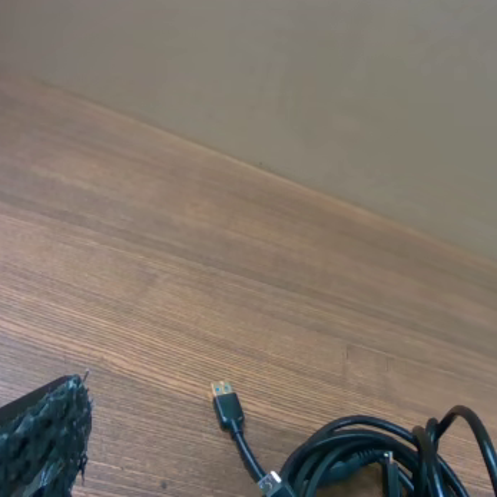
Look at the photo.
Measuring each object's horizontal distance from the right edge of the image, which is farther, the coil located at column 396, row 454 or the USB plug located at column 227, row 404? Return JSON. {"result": "the USB plug"}
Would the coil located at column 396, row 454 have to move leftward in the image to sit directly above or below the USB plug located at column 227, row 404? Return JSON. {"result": "yes"}
